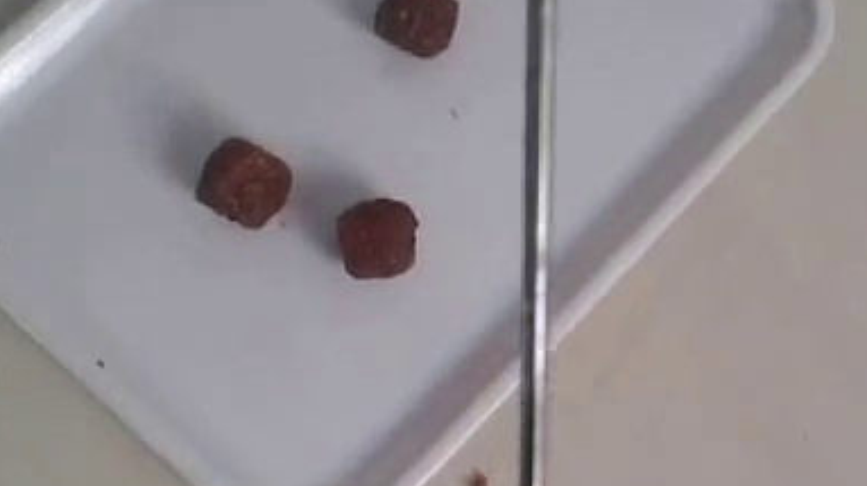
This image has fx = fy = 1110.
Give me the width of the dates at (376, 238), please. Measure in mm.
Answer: 23 mm
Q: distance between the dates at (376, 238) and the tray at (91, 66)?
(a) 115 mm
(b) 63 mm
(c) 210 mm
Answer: a
